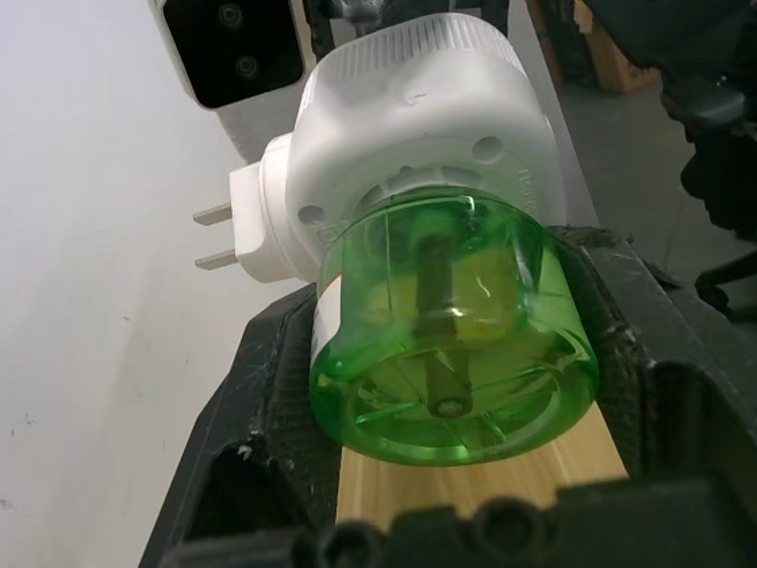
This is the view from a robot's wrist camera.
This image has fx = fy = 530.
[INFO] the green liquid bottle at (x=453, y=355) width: 4 cm
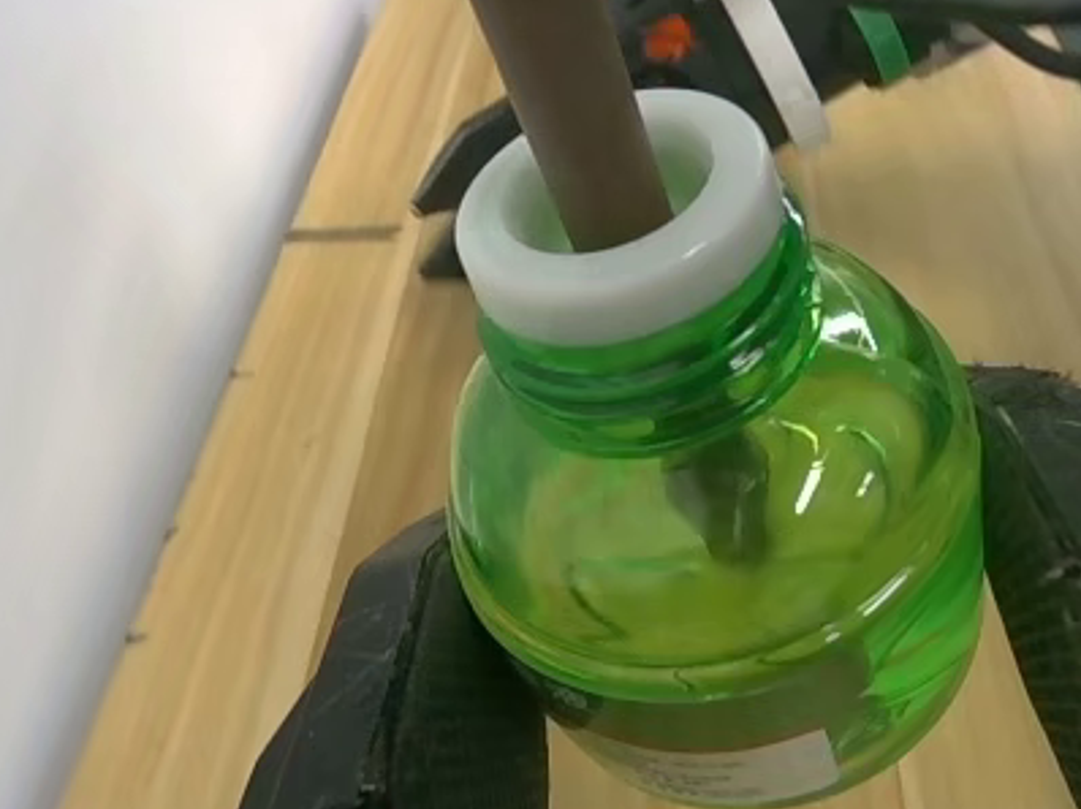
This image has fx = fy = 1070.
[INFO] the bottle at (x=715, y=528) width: 4 cm
